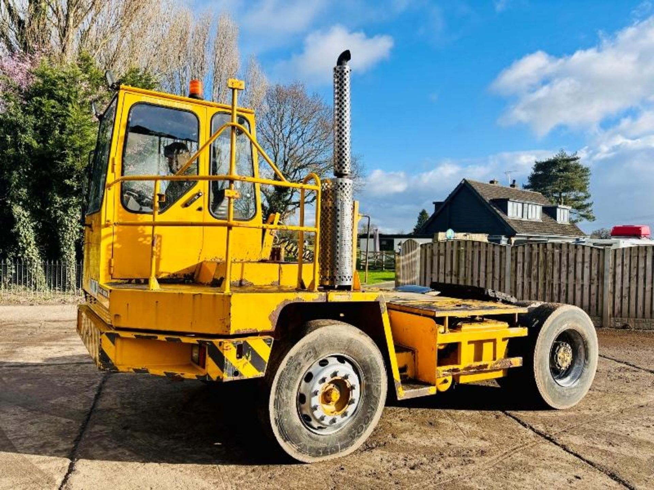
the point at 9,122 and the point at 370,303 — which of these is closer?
the point at 370,303

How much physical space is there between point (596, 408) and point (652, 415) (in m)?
0.51

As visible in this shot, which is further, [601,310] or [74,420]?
[601,310]

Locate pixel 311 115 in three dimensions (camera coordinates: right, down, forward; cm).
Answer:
(-85, -728, 2998)

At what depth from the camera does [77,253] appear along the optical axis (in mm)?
16547

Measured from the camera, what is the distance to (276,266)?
4727mm

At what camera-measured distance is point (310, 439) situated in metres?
4.03

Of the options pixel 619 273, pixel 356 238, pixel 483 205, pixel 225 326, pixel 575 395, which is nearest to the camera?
pixel 225 326

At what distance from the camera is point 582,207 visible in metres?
56.1

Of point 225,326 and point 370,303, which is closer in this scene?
point 225,326

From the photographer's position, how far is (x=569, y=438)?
4.74 metres

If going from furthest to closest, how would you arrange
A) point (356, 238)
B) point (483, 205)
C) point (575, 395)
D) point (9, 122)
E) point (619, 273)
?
point (483, 205), point (9, 122), point (619, 273), point (575, 395), point (356, 238)

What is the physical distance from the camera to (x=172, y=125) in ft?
16.8

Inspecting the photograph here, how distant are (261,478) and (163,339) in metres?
1.23

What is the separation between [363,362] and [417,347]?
0.82 meters

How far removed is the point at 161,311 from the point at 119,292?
0.38m

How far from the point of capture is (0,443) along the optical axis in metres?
4.45

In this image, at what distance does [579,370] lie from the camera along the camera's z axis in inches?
232

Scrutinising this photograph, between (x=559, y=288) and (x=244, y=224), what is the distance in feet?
32.2

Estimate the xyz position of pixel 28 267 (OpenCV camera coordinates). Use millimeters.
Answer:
(-8625, 665, 15430)

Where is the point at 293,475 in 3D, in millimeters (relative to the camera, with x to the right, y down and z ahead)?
(-247, 1677, 3883)

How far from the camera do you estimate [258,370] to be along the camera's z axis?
3.87 meters

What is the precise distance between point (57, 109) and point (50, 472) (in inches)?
556
